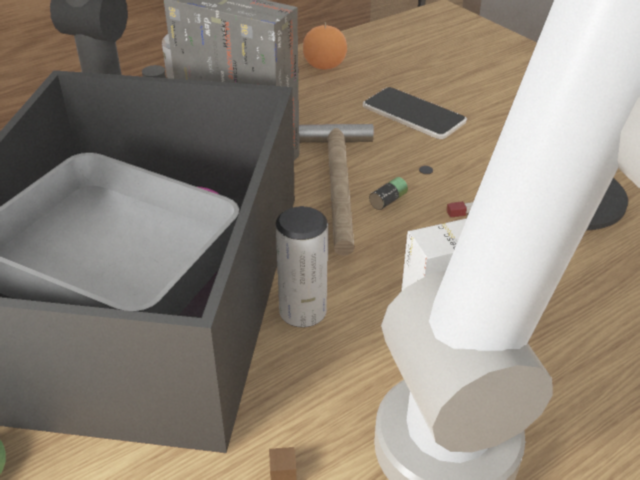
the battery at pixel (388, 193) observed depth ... 38.9 inches.
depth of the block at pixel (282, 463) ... 26.5 inches.
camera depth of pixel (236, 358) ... 28.1 inches.
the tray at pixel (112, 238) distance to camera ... 31.2 inches.
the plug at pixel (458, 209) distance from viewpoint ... 38.5 inches.
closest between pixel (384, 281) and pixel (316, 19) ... Pixel (384, 281).
